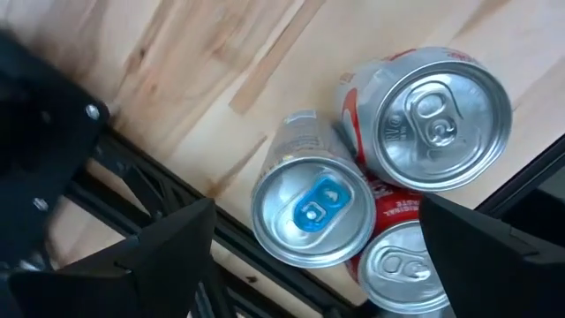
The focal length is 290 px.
Would packing the red-and-silver can near x=438, y=119 away shrink the tally of items right of the gripper in the camera's view? Yes
Nudging the red-and-silver can near x=438, y=119 sideways with fingers on its left side in the camera's view: toward the gripper or away from the gripper? Away from the gripper
